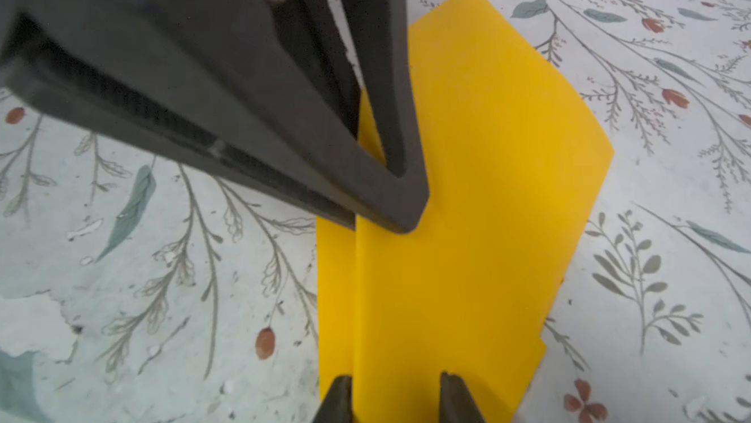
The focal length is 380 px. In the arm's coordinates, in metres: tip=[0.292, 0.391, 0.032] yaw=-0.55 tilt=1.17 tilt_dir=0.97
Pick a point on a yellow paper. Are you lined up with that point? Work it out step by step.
Yellow paper: pixel (453, 294)
Going straight down, the gripper lands at: (396, 397)
Gap right in the picture ≈ 0.017 m
Gap up in the picture ≈ 0.026 m
Picture right, in the arm's axes = (cos(yaw), sin(yaw)) = (cos(-0.55), sin(-0.55)) = (0.853, -0.523)
Picture up, in the arm's axes = (-sin(yaw), cos(yaw)) = (0.523, 0.853)
Move = gap right · picture right + gap up · picture up = 0.017 · (0.853, -0.523) + 0.026 · (0.523, 0.853) = (0.028, 0.013) m
Goal = tip + move = (0.292, 0.391) + (0.028, 0.013) = (0.320, 0.404) m
Distance to move = √(0.028² + 0.013²) = 0.031 m
Lined up (within 0.02 m)? 0.031 ≥ 0.02, so no
